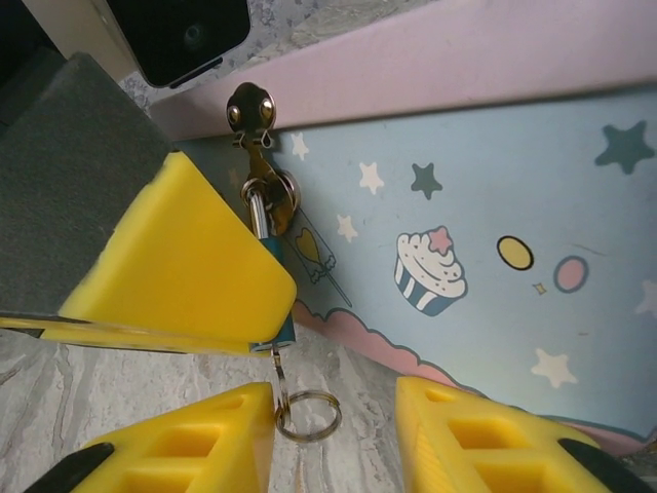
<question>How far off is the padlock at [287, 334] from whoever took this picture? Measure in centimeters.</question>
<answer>The padlock at [287, 334] sits about 9.0 cm away.</answer>
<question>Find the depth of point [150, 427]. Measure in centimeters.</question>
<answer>It's 7.0 cm away.</answer>
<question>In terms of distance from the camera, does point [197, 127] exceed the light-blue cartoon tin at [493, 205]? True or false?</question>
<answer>true</answer>
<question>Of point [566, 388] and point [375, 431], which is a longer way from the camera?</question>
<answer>It's point [375, 431].</answer>
